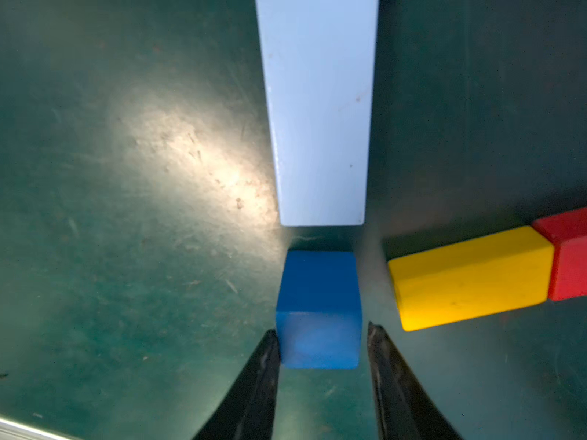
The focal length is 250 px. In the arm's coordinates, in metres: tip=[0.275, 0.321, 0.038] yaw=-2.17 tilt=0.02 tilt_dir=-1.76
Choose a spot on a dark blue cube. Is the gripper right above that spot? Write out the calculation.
Dark blue cube: pixel (319, 290)
Spot straight below the gripper: (330, 357)
Gap right in the picture ≈ -0.005 m
Gap up in the picture ≈ 0.027 m
Picture right, in the arm's axes = (cos(yaw), sin(yaw)) = (cos(-2.17), sin(-2.17)) = (-0.564, -0.826)
Picture up, in the arm's axes = (-sin(yaw), cos(yaw)) = (0.826, -0.564)
Move = gap right × picture right + gap up × picture up = -0.005 × (-0.564, -0.826) + 0.027 × (0.826, -0.564) = (0.025, -0.011) m
Goal = tip + move = (0.275, 0.321) + (0.025, -0.011) = (0.300, 0.310) m
Length of the move = √(0.025² + (-0.011)²) = 0.027 m
Lined up (within 0.02 m)? 0.027 ≥ 0.02, so no
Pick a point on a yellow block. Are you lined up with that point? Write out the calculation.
Yellow block: pixel (471, 274)
Spot straight below the gripper: (330, 357)
Gap right in the picture ≈ 0.053 m
Gap up in the picture ≈ 0.027 m
Picture right, in the arm's axes = (cos(yaw), sin(yaw)) = (cos(-2.17), sin(-2.17)) = (-0.564, -0.826)
Picture up, in the arm's axes = (-sin(yaw), cos(yaw)) = (0.826, -0.564)
Move = gap right × picture right + gap up × picture up = 0.053 × (-0.564, -0.826) + 0.027 × (0.826, -0.564) = (-0.008, -0.059) m
Goal = tip + move = (0.275, 0.321) + (-0.008, -0.059) = (0.267, 0.262) m
Length of the move = √((-0.008)² + (-0.059)²) = 0.060 m
Lined up (within 0.02 m)? 0.060 ≥ 0.02, so no
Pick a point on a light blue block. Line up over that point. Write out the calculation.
Light blue block: pixel (319, 114)
Spot straight below the gripper: (330, 357)
Gap right in the picture ≈ -0.005 m
Gap up in the picture ≈ 0.080 m
Picture right, in the arm's axes = (cos(yaw), sin(yaw)) = (cos(-2.17), sin(-2.17)) = (-0.564, -0.826)
Picture up, in the arm's axes = (-sin(yaw), cos(yaw)) = (0.826, -0.564)
Move = gap right × picture right + gap up × picture up = -0.005 × (-0.564, -0.826) + 0.080 × (0.826, -0.564) = (0.069, -0.041) m
Goal = tip + move = (0.275, 0.321) + (0.069, -0.041) = (0.344, 0.280) m
Length of the move = √(0.069² + (-0.041)²) = 0.080 m
Lined up to begin with (within 0.02 m)? 0.080 ≥ 0.02, so no
